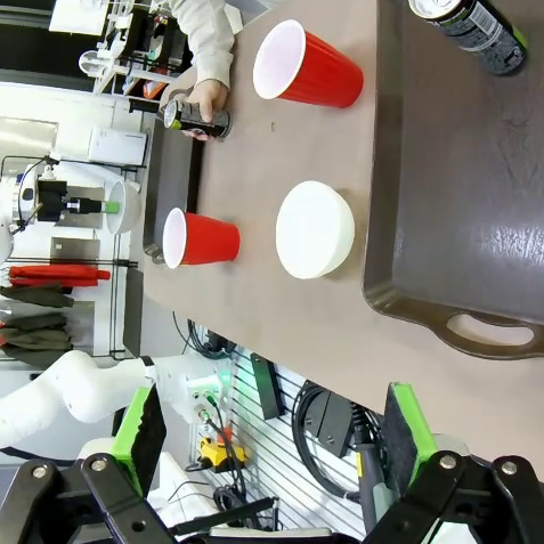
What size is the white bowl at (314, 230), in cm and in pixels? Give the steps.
Real span ≈ 10.7 cm
Edges: (315, 181), (315, 277)
Apparent span = 277 - 181 = 96 px
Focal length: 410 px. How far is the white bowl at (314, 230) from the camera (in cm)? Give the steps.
Depth = focal length × real span / apparent span = 410 × 10.7 / 96 = 45.7 cm
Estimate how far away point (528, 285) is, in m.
0.292
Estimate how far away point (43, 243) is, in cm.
332.2
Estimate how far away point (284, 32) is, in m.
0.419
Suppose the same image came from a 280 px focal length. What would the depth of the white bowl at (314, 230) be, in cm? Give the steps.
Depth = focal length × real span / apparent span = 280 × 10.7 / 96 = 31.2 cm
